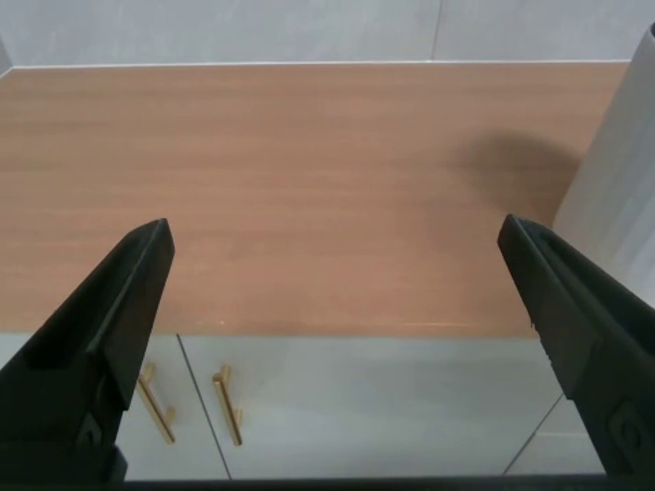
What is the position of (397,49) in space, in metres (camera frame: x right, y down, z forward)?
(0.122, -0.344, 0.778)

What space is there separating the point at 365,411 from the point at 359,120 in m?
0.39

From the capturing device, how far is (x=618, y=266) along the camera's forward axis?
1.271ft

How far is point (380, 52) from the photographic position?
0.78 m

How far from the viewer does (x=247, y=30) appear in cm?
74.1

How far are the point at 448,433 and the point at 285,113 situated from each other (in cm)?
49.5

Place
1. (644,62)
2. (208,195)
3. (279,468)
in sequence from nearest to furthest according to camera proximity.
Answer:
(644,62) < (208,195) < (279,468)

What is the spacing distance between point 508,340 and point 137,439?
480 millimetres

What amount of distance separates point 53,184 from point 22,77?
36.7 cm

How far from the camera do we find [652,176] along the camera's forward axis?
1.119 ft

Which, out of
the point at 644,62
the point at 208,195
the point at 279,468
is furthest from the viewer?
the point at 279,468

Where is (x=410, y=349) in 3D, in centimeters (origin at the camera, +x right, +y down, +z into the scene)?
(7.5, 9.6, 40.7)

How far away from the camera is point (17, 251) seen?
41.9 centimetres

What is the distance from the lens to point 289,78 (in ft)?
2.42

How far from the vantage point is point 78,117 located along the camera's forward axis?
619 millimetres

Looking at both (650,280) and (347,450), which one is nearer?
(650,280)

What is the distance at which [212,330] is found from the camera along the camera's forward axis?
363 millimetres

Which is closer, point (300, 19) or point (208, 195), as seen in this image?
point (208, 195)

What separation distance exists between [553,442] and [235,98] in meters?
0.68

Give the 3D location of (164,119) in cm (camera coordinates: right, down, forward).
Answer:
(-23.7, -18.3, 62.3)

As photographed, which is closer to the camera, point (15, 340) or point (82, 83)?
point (15, 340)

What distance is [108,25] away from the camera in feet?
2.36

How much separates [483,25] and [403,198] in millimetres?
448
